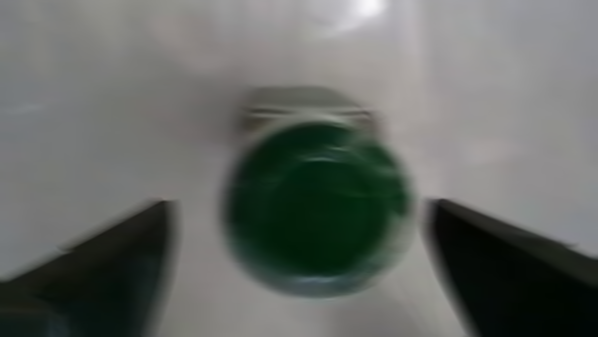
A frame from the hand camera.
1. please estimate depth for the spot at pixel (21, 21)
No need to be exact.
It's about 0.18 m away.
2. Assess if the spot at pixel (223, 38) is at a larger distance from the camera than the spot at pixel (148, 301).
Yes.
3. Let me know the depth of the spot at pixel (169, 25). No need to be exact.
Roughly 0.18 m.
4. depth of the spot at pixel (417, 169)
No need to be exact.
About 0.21 m.
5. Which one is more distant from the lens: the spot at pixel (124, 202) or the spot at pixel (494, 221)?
The spot at pixel (124, 202).
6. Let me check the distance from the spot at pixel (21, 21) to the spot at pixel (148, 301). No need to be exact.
approx 0.16 m
